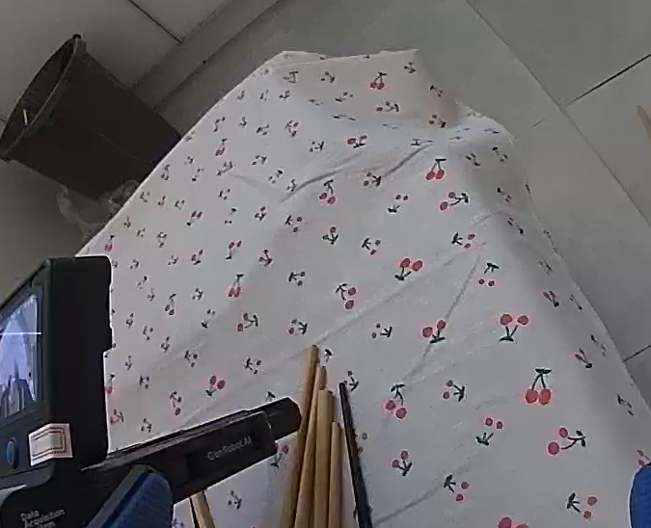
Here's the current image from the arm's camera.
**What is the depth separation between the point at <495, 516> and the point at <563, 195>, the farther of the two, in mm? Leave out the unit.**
350

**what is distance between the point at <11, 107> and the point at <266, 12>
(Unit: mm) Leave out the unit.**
598

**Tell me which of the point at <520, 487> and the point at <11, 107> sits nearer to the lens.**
point at <520, 487>

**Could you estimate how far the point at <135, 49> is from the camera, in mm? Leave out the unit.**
1158

